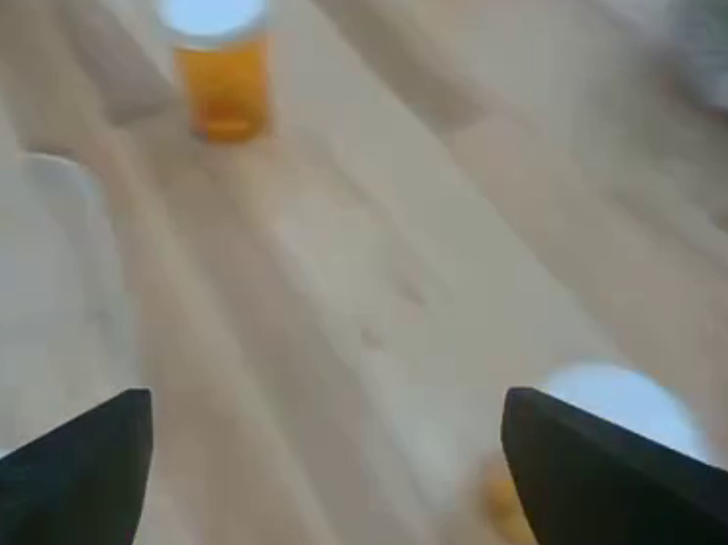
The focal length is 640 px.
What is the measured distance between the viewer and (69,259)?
26.6 cm

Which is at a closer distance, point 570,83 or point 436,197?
point 436,197

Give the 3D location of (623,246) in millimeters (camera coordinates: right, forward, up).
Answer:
(106, 285, 10)

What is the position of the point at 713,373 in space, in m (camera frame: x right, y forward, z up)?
(0.129, 0.257, -0.038)

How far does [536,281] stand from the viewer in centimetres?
27.4

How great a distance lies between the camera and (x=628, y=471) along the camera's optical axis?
79 mm

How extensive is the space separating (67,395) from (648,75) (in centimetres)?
30.9

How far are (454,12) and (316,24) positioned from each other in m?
0.074

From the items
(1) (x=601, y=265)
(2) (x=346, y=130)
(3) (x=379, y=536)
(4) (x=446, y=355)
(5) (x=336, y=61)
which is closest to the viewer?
(3) (x=379, y=536)

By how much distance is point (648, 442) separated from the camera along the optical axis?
0.088m

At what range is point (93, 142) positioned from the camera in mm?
302

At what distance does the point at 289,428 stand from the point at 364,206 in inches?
4.20

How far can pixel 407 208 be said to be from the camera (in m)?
0.290

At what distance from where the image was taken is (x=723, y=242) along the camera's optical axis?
11.38 inches

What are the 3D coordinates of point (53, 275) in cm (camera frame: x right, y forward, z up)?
(-13.5, 26.1, -0.1)

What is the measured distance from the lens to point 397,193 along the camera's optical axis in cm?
29.4

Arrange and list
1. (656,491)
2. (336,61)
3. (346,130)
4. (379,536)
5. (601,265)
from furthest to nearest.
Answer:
(336,61) > (346,130) > (601,265) > (379,536) > (656,491)

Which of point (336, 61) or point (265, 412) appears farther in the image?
point (336, 61)

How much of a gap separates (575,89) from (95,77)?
244 mm

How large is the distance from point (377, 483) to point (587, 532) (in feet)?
0.487

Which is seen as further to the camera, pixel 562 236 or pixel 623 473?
pixel 562 236

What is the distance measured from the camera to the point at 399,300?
26.6 cm

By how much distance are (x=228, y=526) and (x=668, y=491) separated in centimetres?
17.5
